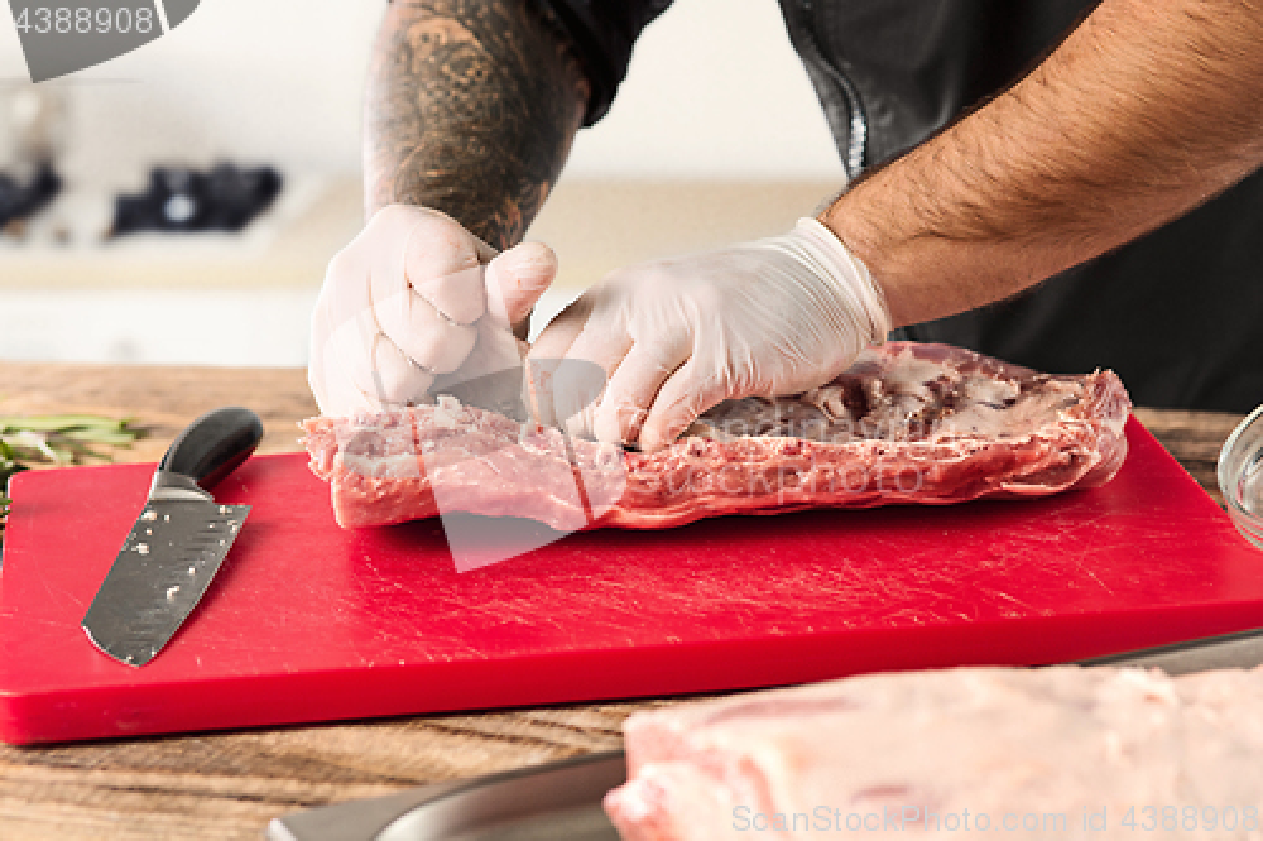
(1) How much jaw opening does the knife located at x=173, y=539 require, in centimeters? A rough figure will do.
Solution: Measured across, the knife located at x=173, y=539 comes to 4 cm.
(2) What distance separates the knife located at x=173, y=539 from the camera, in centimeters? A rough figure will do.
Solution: The range from the camera to the knife located at x=173, y=539 is 73 cm.
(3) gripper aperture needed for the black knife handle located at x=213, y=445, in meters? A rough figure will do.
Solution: The black knife handle located at x=213, y=445 has a width of 0.03 m.
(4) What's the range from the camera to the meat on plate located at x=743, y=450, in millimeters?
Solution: The camera is separated from the meat on plate located at x=743, y=450 by 749 mm.
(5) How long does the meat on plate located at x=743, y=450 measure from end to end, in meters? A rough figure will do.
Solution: Based on the photo, the length of the meat on plate located at x=743, y=450 is estimated at 0.39 m.
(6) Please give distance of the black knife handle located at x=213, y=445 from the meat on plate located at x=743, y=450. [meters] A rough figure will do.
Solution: Between the black knife handle located at x=213, y=445 and the meat on plate located at x=743, y=450, the distance is 0.28 m.
